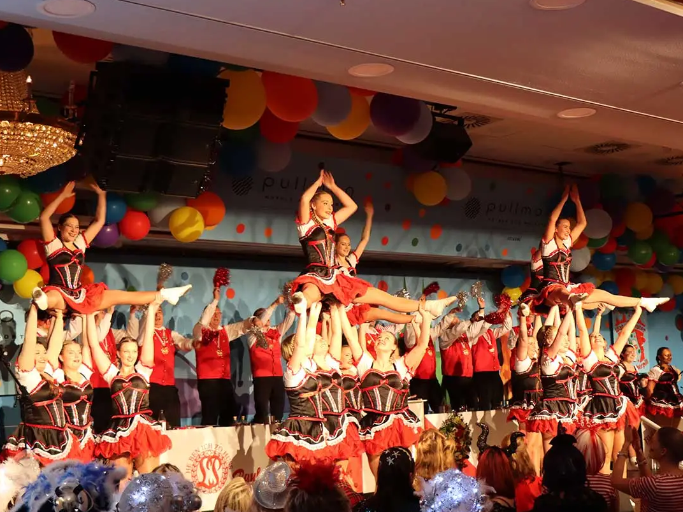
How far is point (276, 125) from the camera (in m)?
7.254
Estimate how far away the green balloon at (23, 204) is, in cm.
673.0
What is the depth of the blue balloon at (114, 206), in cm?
723.0
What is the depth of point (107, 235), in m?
7.395
